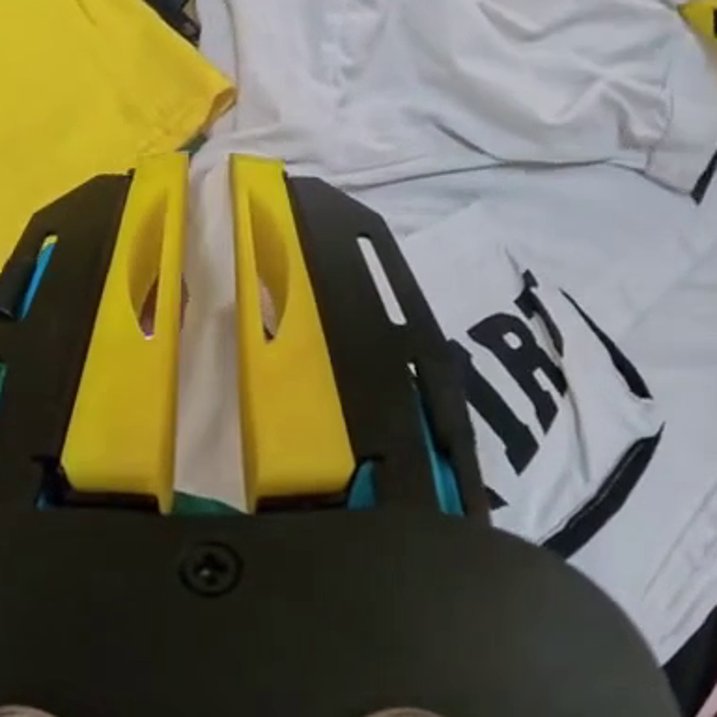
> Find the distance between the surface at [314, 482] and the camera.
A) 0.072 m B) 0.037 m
A
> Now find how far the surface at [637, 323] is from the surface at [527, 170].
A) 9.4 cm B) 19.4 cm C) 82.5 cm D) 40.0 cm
A
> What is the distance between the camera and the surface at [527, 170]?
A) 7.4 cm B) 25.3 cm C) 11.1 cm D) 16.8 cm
B
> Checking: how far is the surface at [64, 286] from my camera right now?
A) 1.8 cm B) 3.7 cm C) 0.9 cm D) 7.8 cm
D
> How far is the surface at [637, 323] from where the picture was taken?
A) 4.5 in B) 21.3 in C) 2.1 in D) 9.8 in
D
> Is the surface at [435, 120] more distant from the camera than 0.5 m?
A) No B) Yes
A
